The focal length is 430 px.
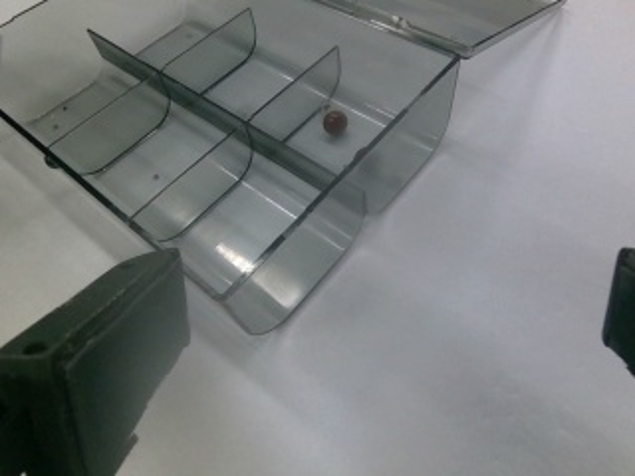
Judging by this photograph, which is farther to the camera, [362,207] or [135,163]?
[135,163]

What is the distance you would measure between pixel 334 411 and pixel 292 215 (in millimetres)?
79

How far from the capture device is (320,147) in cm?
19.8

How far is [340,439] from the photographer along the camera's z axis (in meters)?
0.137

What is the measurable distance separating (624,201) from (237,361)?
164mm

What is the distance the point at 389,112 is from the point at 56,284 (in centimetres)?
16.1

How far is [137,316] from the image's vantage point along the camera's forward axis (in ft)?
0.239

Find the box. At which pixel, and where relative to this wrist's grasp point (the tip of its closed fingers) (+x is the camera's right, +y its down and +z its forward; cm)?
(235, 139), offset (-5.6, -5.1, 8.7)

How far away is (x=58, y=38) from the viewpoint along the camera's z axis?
22.2 centimetres

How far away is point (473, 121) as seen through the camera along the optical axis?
19.6 centimetres

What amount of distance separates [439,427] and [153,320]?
0.098 metres

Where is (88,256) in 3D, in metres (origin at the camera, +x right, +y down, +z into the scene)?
(-0.094, 0.008, 0.187)

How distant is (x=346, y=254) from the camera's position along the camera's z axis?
0.170 m

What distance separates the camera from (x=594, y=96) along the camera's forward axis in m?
0.194

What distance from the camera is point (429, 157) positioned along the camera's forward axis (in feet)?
0.619

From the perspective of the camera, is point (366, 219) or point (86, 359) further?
point (366, 219)

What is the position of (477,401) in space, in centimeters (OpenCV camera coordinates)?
(5.2, 5.3, 13.5)
